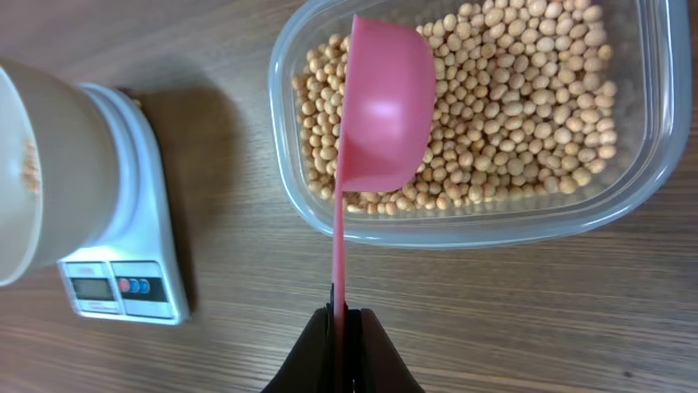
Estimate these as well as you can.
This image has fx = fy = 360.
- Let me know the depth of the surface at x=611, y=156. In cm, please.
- 14.3 centimetres.
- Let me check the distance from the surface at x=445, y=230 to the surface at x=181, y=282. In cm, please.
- 25.1 centimetres.
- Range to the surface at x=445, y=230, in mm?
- 149 millimetres.
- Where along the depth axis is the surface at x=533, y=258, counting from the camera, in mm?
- 200 millimetres.
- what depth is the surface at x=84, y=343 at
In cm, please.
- 39.0 centimetres.
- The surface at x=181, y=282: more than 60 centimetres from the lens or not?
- No.
